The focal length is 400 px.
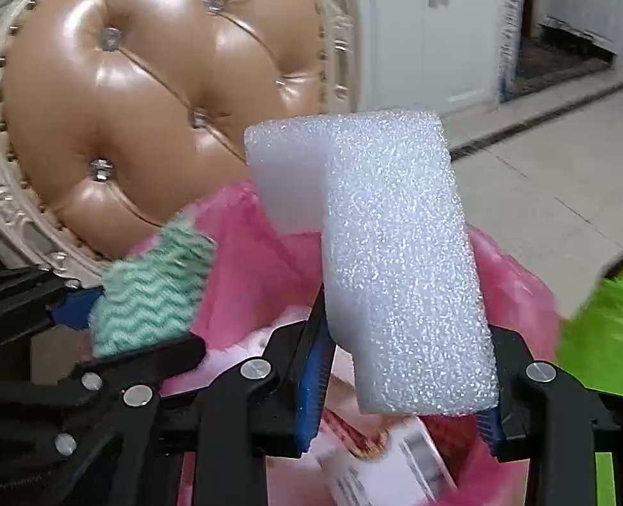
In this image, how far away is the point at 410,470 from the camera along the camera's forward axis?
0.15 metres

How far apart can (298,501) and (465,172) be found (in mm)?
1543

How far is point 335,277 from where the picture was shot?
3.41 inches

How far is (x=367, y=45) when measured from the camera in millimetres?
1280

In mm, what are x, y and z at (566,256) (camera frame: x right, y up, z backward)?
(846, -35, -1126)

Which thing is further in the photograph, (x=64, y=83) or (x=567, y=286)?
(x=567, y=286)

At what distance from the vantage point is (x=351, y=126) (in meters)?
0.11

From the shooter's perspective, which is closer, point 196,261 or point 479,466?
point 479,466

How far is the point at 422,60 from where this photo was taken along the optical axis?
1415mm

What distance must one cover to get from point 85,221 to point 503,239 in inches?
48.68

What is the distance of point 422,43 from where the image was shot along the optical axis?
135.7 cm

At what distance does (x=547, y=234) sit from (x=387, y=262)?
1.38m

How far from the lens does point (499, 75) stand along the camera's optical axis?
1653mm

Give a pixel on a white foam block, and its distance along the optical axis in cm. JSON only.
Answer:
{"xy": [409, 264], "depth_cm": 8.4}

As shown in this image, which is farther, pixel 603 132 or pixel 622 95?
pixel 622 95

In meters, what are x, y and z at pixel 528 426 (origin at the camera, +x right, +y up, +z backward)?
(0.038, -0.034, -0.061)

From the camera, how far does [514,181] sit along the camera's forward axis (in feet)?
4.65

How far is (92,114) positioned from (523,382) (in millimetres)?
401
